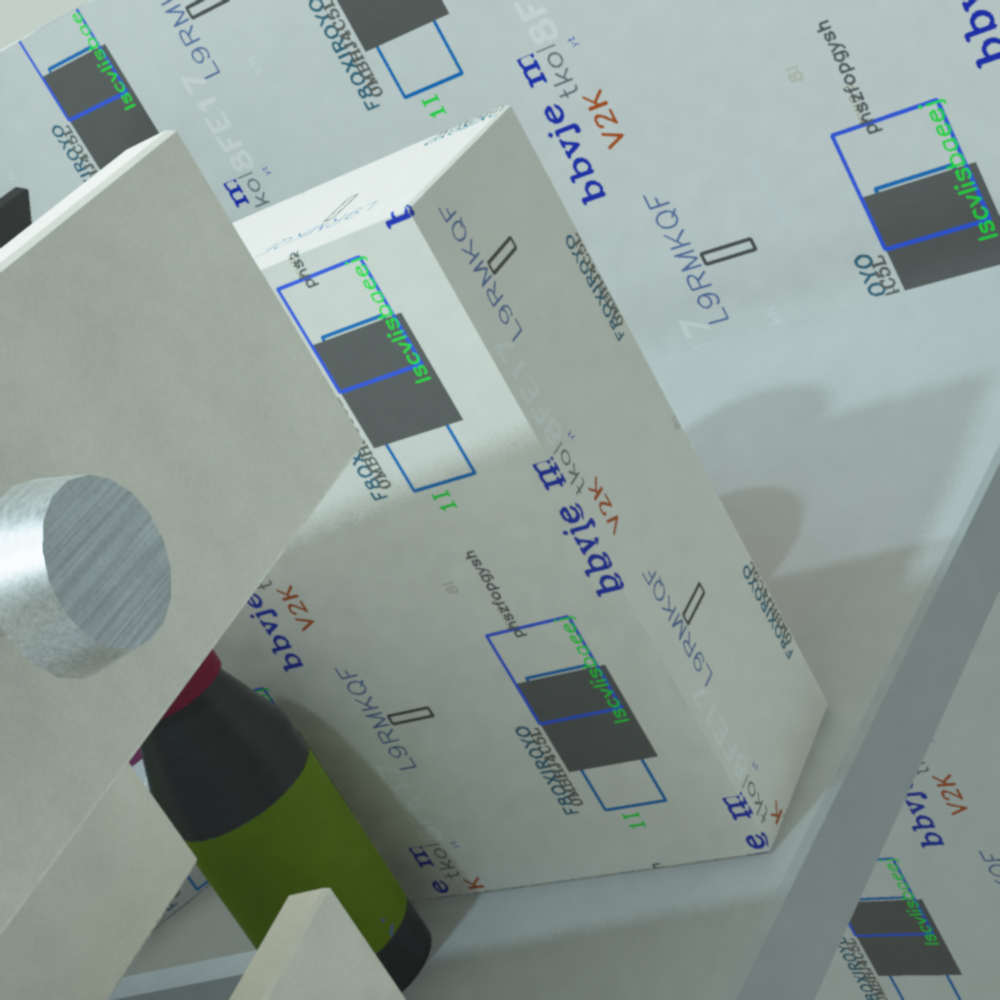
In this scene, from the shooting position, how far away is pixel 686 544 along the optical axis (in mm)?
497

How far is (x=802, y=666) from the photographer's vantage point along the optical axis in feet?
1.759

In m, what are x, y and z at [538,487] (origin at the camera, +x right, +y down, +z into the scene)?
(0.009, -0.003, 0.458)

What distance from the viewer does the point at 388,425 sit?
46.6 centimetres

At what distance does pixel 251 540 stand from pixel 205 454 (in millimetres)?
17

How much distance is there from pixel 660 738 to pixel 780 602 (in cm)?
13.7

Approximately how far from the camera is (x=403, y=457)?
1.540 ft

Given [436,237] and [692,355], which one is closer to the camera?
[436,237]

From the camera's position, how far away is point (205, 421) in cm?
31.8

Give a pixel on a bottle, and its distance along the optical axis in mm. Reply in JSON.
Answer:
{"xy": [271, 818], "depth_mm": 502}

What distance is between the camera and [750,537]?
66.4 centimetres

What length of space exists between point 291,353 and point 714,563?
194 millimetres

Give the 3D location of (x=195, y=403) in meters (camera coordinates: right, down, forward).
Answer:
(-0.052, -0.016, 0.317)

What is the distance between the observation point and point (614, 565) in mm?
465

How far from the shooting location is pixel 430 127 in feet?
3.012

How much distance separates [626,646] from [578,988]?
9.2 cm

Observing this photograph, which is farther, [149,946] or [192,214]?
[149,946]

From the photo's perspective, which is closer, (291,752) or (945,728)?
(291,752)
